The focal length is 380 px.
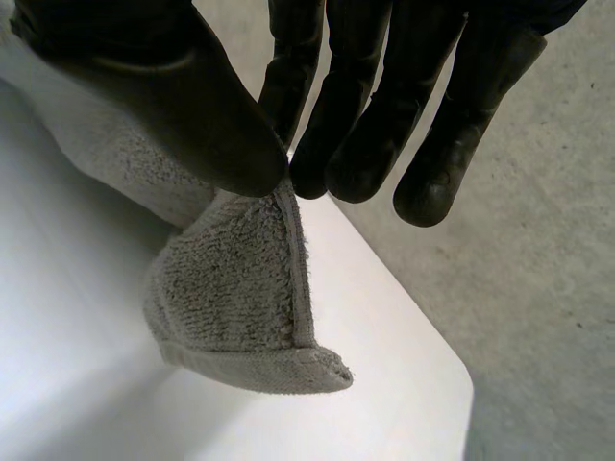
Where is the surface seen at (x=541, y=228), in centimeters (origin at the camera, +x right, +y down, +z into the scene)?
(39.6, 0.1, 62.7)

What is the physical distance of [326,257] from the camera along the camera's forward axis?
0.644 m

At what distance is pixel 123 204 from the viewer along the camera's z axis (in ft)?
1.349

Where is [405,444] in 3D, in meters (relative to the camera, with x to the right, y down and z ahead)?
(0.132, 0.282, 0.487)

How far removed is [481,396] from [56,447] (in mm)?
730

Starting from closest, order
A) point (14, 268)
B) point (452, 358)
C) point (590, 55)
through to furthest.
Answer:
point (14, 268) < point (590, 55) < point (452, 358)

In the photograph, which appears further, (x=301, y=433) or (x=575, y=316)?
(x=575, y=316)

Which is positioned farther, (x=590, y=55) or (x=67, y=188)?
(x=590, y=55)

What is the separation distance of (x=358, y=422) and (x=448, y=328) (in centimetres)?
36.3

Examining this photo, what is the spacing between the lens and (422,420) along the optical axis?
0.542 metres

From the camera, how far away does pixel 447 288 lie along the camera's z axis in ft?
2.381

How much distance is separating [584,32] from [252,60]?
1.948ft

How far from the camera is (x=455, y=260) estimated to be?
708 mm

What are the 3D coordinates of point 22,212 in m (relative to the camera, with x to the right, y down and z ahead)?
(-0.255, -0.013, 0.339)

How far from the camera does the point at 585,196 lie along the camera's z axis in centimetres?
58.8

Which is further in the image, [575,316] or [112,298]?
[575,316]

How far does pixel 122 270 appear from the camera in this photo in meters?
0.369

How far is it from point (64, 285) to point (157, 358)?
102 millimetres

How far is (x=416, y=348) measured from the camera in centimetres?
65.5

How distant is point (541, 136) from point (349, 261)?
14.69 inches

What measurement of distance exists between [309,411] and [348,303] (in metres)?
0.213

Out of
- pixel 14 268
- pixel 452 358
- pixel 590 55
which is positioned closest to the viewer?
pixel 14 268

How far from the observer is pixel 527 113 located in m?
0.601
